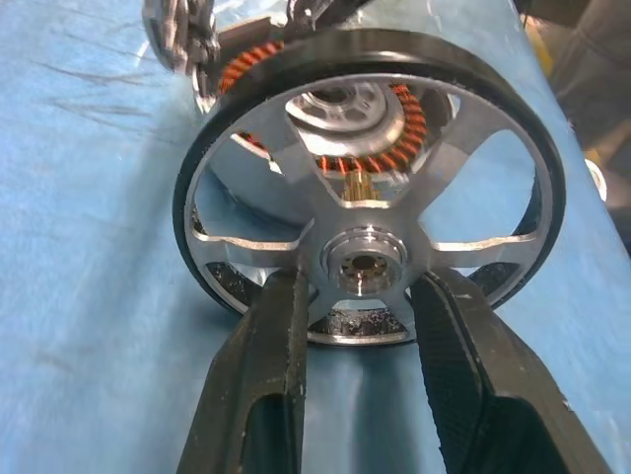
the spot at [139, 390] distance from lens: 4.2 inches.
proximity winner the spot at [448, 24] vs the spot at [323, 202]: The spot at [323, 202].
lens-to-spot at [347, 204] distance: 3.2 inches.
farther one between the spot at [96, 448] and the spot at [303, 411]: The spot at [96, 448].
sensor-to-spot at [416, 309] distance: 3.5 inches.
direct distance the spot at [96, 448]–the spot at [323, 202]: 3.4 inches.
